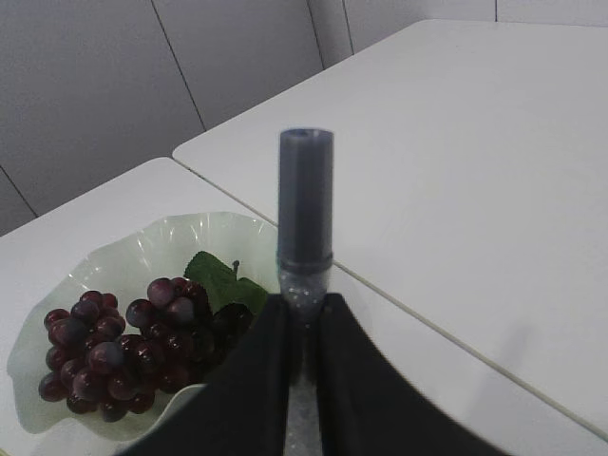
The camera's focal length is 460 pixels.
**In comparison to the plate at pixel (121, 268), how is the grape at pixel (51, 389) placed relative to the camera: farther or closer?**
closer

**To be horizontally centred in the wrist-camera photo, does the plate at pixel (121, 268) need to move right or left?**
right

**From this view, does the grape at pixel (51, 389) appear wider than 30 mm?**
nope

